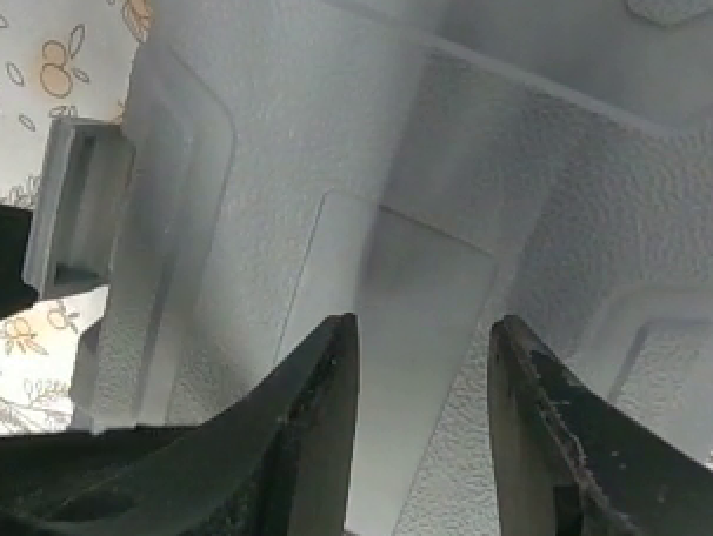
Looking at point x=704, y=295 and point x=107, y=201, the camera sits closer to point x=704, y=295.
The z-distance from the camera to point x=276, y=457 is 9.1 centimeters.
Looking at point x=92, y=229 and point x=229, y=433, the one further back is point x=92, y=229.
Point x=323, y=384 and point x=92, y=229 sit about 7.6 centimeters from each other.
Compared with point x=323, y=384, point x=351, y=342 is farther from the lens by 2.3 centimeters.
